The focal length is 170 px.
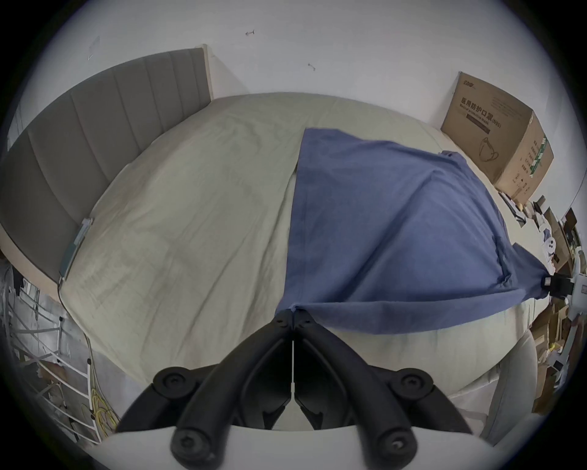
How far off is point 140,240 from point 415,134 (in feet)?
2.954

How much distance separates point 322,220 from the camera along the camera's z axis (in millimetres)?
229

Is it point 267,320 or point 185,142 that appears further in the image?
point 185,142

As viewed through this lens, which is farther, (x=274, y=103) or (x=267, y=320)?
(x=274, y=103)

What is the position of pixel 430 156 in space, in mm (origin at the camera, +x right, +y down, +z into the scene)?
(373, -217, 347)

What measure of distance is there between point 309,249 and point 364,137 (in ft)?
1.304

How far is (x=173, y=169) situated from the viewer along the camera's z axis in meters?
0.306

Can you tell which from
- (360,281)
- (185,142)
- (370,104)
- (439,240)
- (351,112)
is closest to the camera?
(360,281)

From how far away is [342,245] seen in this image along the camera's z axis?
20.6cm

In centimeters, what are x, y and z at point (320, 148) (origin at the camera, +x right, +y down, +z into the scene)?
(5.7, -18.4, 33.7)

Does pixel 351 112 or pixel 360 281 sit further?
pixel 351 112

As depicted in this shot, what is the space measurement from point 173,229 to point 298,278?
0.630 feet

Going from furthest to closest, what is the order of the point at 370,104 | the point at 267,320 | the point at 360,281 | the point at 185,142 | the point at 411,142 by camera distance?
the point at 370,104, the point at 411,142, the point at 185,142, the point at 360,281, the point at 267,320

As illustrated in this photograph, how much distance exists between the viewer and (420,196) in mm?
268

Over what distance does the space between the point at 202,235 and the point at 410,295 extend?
0.274 metres

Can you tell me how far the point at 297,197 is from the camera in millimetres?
253

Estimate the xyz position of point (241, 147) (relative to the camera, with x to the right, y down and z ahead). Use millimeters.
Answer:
(-117, -196, 344)

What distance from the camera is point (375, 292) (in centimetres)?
17.2

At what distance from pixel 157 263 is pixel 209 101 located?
102.7cm

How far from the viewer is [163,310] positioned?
0.149 metres

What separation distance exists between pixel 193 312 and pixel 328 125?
0.538 metres

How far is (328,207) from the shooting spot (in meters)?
0.242

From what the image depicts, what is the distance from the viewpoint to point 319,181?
0.904 ft
